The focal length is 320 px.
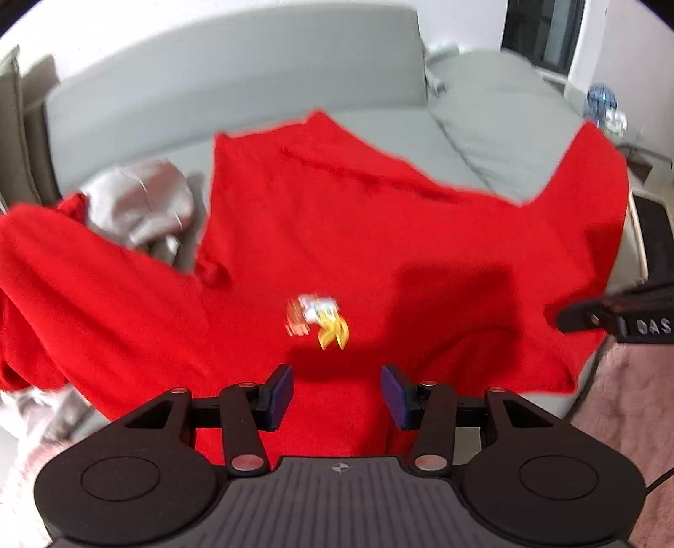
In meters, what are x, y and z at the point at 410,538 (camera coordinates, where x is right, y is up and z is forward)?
(0.012, -0.039, 0.038)

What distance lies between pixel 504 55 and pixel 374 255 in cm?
65.5

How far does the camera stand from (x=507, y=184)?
378 mm

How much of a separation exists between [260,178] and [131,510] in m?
0.41

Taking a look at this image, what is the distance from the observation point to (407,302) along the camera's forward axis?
246 millimetres

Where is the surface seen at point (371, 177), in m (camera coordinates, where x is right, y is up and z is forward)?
(0.042, 0.150, 0.376)

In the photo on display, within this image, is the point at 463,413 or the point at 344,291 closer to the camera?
the point at 463,413

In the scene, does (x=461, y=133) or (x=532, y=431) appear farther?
(x=461, y=133)

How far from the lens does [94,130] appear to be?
46.1 centimetres

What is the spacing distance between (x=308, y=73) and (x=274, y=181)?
13.10 inches

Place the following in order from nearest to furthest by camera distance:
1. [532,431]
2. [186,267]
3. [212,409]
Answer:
[532,431] → [212,409] → [186,267]

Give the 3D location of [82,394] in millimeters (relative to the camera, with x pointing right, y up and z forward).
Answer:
(-200, -77, 174)

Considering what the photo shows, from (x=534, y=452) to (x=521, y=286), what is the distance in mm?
236

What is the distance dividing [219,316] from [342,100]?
553 millimetres

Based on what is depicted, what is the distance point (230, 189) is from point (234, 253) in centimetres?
13.5

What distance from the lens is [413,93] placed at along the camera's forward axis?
57.3 centimetres

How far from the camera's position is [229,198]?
36.4 cm

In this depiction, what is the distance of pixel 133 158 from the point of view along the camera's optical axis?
1.740 feet

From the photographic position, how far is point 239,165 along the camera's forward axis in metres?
0.42

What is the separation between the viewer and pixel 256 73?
0.50m

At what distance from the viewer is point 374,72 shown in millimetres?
538

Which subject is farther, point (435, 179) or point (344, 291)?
point (435, 179)

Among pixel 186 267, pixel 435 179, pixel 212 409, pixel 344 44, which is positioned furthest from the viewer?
pixel 344 44
